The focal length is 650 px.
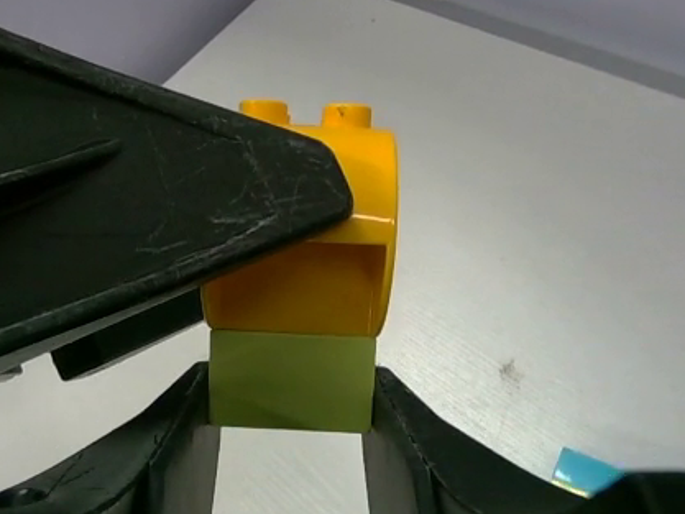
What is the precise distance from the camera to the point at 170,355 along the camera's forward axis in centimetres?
49.6

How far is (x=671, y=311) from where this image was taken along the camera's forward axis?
1.382 feet

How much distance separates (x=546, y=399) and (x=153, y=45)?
56.6 cm

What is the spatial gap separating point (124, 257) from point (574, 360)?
37.6 cm

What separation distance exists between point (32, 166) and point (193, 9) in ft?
2.338

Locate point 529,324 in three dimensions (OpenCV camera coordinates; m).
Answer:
(0.124, 0.045, 0.440)

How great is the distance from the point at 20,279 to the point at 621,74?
0.552 m

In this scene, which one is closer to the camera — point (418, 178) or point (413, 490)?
point (413, 490)

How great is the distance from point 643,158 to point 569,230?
0.081m

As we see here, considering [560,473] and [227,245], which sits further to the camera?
[560,473]

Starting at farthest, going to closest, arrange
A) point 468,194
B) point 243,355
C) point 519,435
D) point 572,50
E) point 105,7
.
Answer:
point 105,7 > point 572,50 > point 468,194 > point 519,435 > point 243,355

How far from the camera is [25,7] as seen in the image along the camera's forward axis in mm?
603

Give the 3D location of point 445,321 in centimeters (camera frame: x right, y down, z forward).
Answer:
(7.1, 4.5, 45.5)

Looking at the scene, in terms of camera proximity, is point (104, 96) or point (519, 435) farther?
point (519, 435)

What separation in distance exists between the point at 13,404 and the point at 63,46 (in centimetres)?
36.5

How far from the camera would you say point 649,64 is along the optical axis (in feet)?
1.798

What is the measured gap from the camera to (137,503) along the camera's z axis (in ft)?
0.242

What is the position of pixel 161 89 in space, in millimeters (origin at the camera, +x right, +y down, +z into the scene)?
(-28, -26, 99)

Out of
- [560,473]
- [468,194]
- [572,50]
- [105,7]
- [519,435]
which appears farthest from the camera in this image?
[105,7]

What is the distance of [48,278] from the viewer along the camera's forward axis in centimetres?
9.2

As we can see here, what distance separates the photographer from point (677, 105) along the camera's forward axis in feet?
1.664

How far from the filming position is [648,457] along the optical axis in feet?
1.237

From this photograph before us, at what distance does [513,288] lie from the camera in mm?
457
